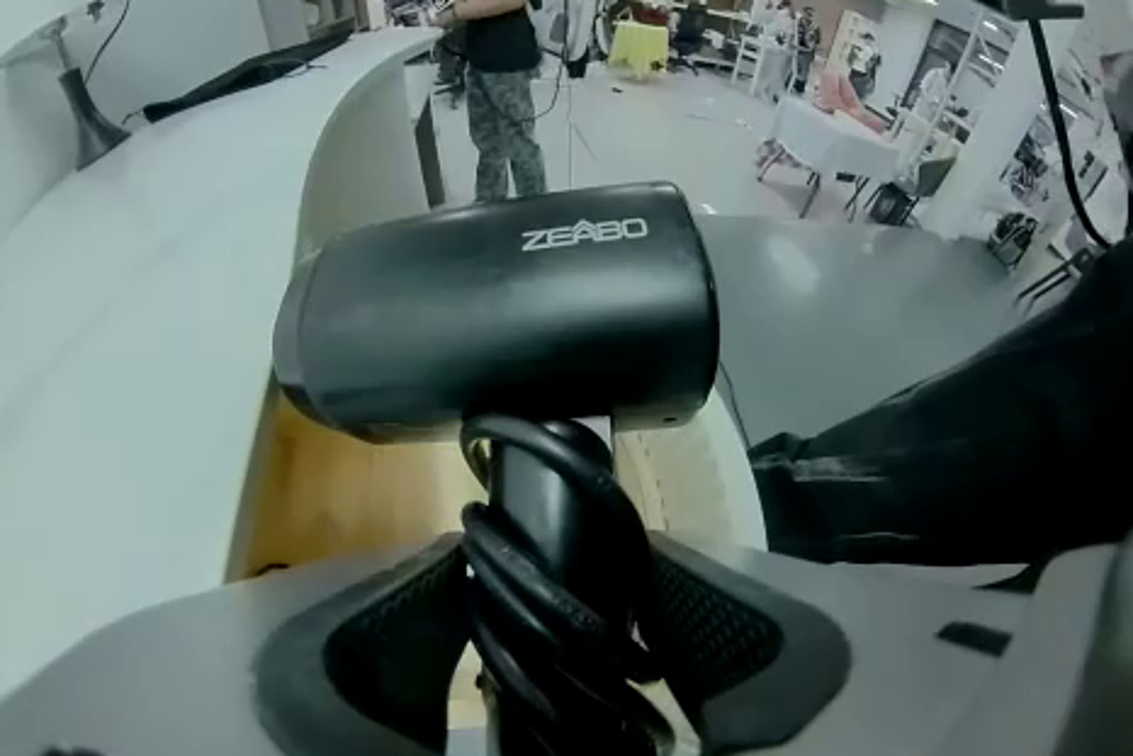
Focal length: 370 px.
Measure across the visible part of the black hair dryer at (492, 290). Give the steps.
Real span ≈ 6.2 cm
Edge pixels: (487, 204), (500, 415)
Span in the image = √((500 - 487)² + (415 - 204)²) = 211 px
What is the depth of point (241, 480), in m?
0.074
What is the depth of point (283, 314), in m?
0.106
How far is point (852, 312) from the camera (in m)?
1.265
